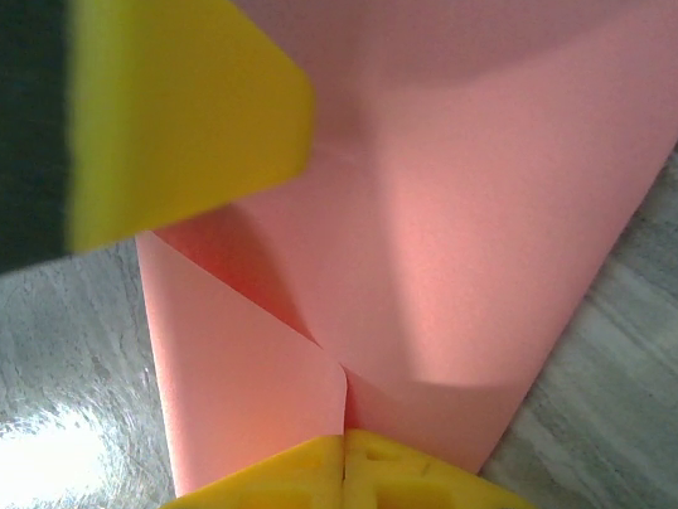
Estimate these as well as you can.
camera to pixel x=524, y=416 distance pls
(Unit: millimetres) About 78 millimetres.
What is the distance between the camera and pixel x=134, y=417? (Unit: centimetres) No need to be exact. About 14 centimetres.
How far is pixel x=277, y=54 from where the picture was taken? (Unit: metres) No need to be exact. About 0.07 metres.
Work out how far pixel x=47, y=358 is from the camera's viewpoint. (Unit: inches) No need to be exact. About 6 inches.
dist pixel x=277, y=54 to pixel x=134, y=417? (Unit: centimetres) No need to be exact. About 11 centimetres.
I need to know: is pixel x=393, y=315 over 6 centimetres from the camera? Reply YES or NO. YES.
